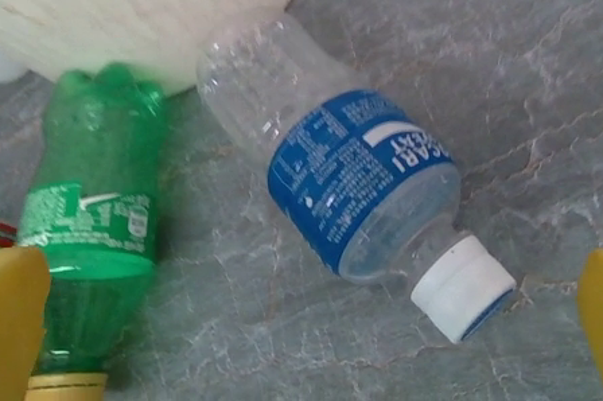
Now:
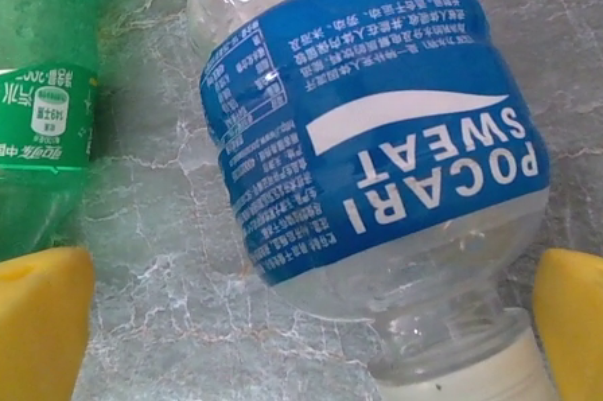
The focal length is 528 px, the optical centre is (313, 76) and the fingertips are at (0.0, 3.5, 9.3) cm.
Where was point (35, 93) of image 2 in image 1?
[130, 209]
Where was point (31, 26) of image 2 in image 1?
[126, 168]
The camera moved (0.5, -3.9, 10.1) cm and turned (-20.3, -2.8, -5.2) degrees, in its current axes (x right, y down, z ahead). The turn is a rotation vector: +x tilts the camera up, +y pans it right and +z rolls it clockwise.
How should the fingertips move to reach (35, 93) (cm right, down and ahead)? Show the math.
Match in image 1: (130, 209)
Lens distortion: small
With the camera's turn undone = (130, 209) rotated by (20.3, 2.8, 5.2) degrees = (159, 3)
Parallax in x = 159 - 35 = 124 px
Pixels from centre = 159 - 313 = -154 px
Depth = (focal length · move right - pixels from centre · move ahead) / parallax = (528 · 0.5 - (-154) · 10.1) / 124 = (264 - (-1555.4)) / 124 = 1819.4 / 124 = 14.7 cm
Right of the camera = (x - centre x) · depth / focal length = (35 - 313) · 14.7 / 528 = -7.7 cm
Down from the camera = (y - centre y) · depth / focal length = (93 - 76) · 14.7 / 528 = 0.5 cm
From the fingertips = (right, down, depth) - fingertips = (-7.7, 0.5, 14.7) - (0.0, 3.5, 9.3) = (-7.7, -3.0, 5.4) cm
Between the fingers? no
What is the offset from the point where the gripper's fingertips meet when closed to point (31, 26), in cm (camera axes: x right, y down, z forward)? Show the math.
Match in image 1: (126, 168)
Lens distortion: small
With the camera's turn undone = (126, 168) rotated by (20.3, 2.8, 5.2) degrees = (155, -37)
Parallax in x = 155 - 31 = 124 px
Pixels from centre = 155 - 313 = -158 px
Depth = (focal length · move right - pixels from centre · move ahead) / parallax = (528 · 0.5 - (-158) · 10.1) / 124 = (264 - (-1595.8)) / 124 = 1859.8 / 124 = 15.0 cm
Right of the camera = (x - centre x) · depth / focal length = (31 - 313) · 15.0 / 528 = -8.0 cm
Down from the camera = (y - centre y) · depth / focal length = (26 - 76) · 15.0 / 528 = -1.4 cm
From the fingertips = (right, down, depth) - fingertips = (-8.0, -1.4, 15.0) - (0.0, 3.5, 9.3) = (-8.0, -4.9, 5.7) cm
Between the fingers? no
